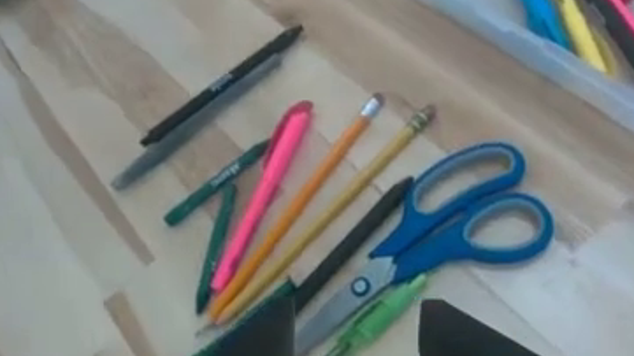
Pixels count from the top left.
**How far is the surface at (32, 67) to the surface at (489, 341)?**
about 20.2in

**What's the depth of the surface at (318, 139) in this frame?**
about 14.9in

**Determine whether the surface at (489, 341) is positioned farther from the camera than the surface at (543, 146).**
nope

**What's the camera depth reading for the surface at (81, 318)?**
about 14.0in

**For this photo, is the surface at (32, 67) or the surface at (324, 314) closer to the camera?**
the surface at (324, 314)

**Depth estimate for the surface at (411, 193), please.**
about 13.1in

